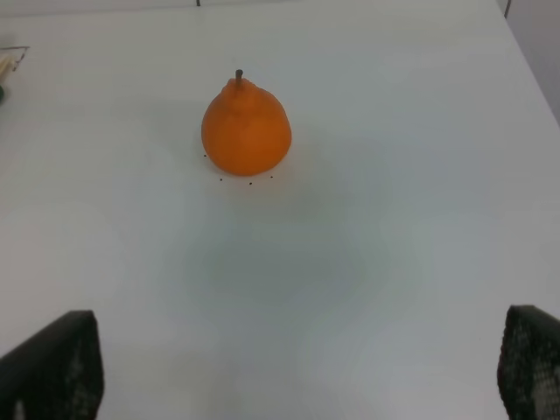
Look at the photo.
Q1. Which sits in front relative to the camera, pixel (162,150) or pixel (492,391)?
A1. pixel (492,391)

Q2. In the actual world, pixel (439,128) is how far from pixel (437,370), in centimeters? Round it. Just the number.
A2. 26

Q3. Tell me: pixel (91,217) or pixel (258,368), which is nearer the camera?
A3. pixel (258,368)

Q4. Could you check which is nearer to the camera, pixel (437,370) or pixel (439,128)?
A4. pixel (437,370)

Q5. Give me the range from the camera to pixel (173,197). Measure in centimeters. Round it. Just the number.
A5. 49

